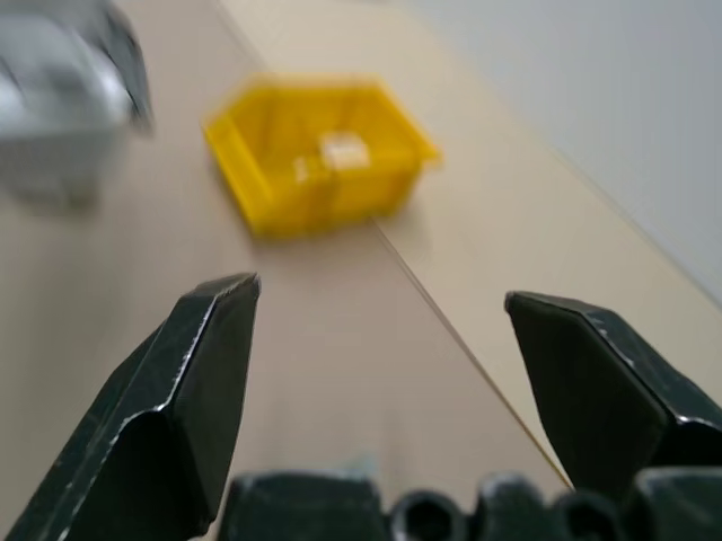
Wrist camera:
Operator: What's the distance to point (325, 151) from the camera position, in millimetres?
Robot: 408 mm
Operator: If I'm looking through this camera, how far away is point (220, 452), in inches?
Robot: 2.8 in
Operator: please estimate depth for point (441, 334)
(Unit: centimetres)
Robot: 36.1 cm
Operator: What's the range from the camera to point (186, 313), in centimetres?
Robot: 7.0 cm
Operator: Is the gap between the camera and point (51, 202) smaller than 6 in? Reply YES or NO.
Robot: NO
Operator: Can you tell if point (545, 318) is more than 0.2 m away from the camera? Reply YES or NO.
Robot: NO
